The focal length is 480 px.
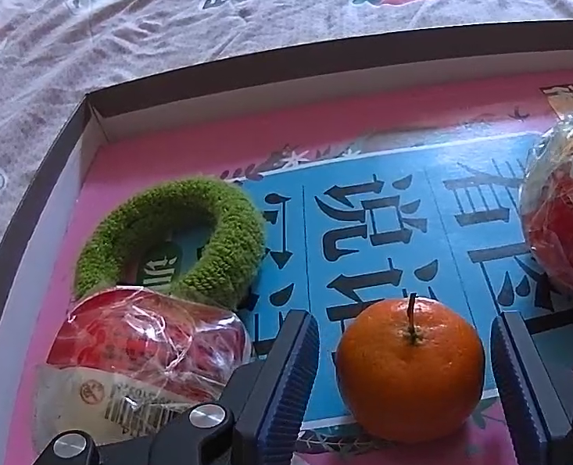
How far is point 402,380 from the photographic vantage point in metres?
0.11

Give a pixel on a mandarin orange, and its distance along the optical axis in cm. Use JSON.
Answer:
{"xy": [410, 370], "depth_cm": 10.6}

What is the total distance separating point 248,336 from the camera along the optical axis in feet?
0.49

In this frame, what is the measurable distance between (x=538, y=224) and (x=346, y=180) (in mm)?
89

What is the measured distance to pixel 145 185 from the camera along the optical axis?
224 millimetres

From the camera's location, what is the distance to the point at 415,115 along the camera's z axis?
0.708ft

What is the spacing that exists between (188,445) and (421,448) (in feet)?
0.23

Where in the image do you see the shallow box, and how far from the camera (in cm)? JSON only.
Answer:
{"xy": [26, 226], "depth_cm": 19.2}

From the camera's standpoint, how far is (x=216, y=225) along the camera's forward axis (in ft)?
0.57

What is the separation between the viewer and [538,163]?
129 mm

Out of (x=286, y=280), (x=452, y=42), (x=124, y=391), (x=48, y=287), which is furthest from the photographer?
(x=452, y=42)

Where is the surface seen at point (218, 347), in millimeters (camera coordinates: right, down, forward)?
(-18, 29, 121)

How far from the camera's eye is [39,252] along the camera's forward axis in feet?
0.64

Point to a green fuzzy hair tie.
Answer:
(171, 237)

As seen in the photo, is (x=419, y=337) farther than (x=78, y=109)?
No

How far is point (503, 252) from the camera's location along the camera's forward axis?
154 mm

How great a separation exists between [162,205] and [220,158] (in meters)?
0.05

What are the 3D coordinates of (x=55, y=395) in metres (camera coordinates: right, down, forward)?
(-0.055, 0.037, 0.099)

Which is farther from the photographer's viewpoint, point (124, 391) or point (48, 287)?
point (48, 287)

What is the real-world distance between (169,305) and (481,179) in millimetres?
128
